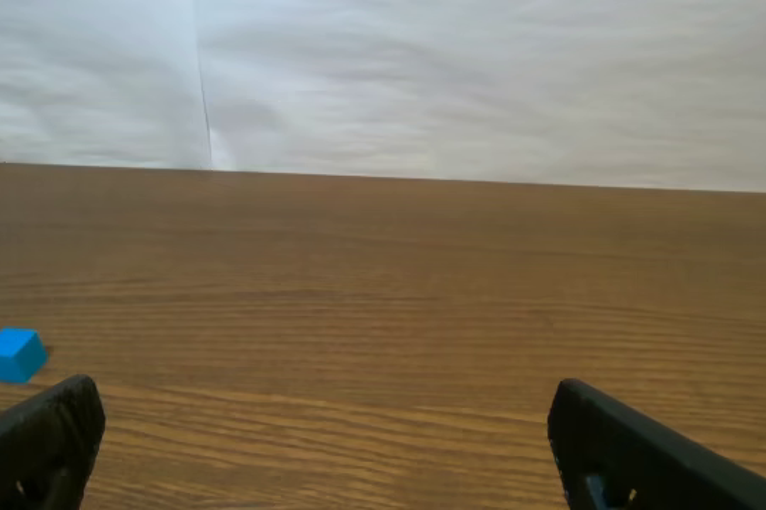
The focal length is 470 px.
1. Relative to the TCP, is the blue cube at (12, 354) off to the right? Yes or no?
no
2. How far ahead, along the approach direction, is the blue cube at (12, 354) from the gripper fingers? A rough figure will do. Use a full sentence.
Along where the gripper points, the separation between its tips and the blue cube at (12, 354) is 17 cm.
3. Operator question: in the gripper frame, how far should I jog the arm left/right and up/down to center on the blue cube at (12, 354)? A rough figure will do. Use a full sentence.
In the end effector's frame, pointing the fingers straight at the blue cube at (12, 354) calls for a shift of 22 cm left and 13 cm down.
